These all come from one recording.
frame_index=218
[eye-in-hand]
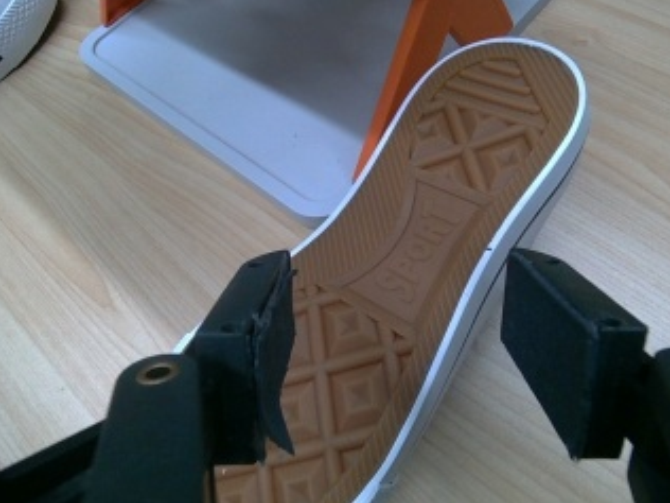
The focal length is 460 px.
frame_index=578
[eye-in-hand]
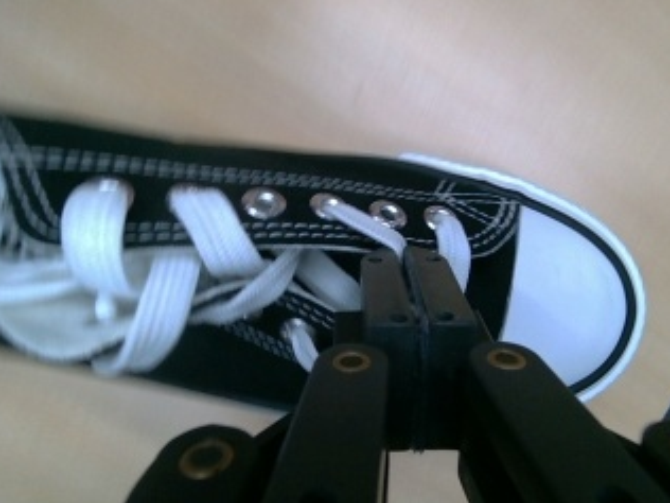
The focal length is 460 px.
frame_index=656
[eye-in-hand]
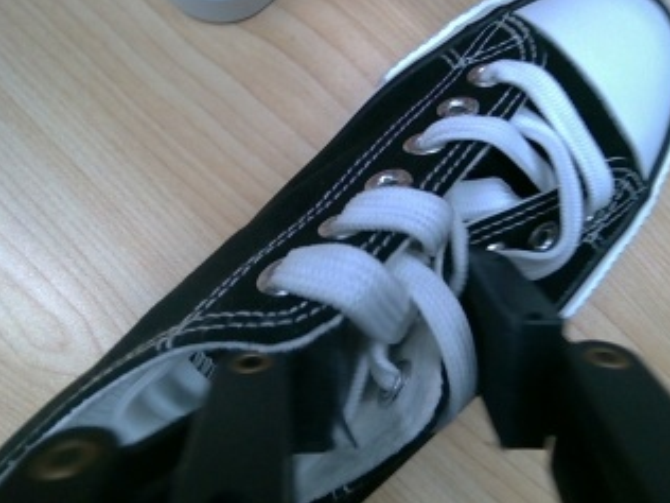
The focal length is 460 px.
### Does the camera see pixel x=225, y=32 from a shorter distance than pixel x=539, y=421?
No

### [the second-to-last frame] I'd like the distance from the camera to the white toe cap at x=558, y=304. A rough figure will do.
Around 7 inches

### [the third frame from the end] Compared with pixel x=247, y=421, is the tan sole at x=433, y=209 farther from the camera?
Yes

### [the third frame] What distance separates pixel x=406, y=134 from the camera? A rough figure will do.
Around 4 inches

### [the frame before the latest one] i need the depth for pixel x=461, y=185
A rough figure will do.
Around 6 inches

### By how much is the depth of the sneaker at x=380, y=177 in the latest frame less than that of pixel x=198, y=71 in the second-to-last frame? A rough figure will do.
3 inches

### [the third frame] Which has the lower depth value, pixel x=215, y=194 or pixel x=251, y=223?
Pixel x=251, y=223

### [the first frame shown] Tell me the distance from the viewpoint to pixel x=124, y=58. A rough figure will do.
Around 13 inches

